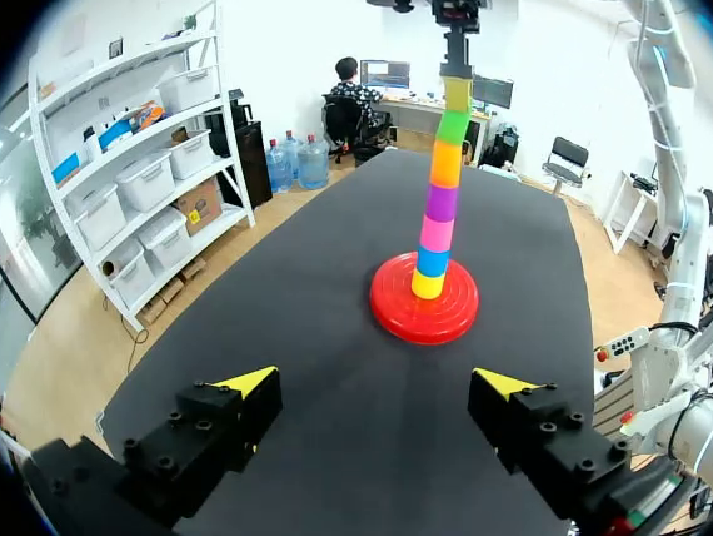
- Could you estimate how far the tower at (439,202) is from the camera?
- The tower at (439,202) sits about 27.5 cm away.
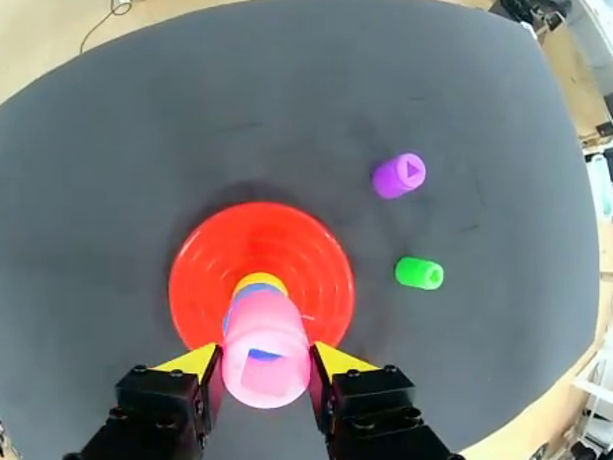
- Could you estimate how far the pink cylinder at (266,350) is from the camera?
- The pink cylinder at (266,350) sits about 9.8 cm away.
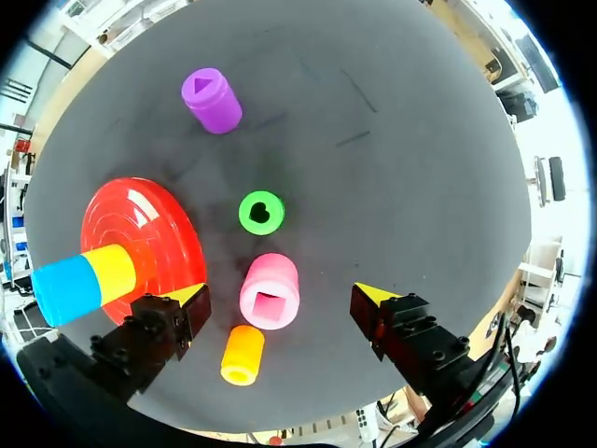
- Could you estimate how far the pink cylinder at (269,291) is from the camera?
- The pink cylinder at (269,291) sits about 10.4 cm away.
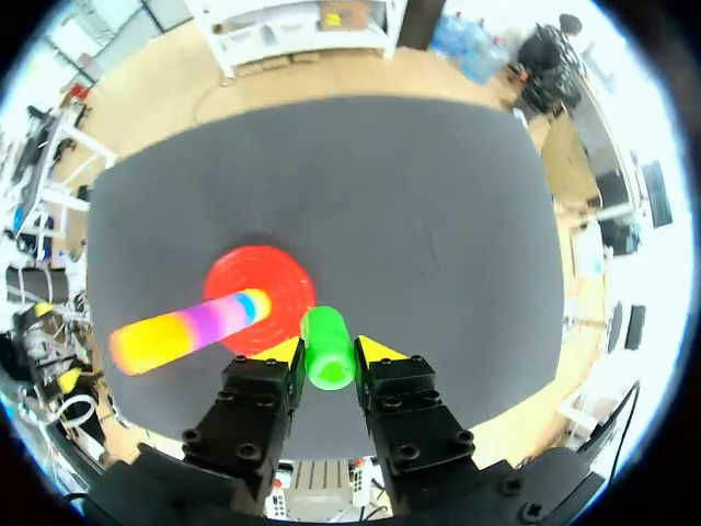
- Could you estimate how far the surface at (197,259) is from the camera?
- The surface at (197,259) sits about 33.5 cm away.
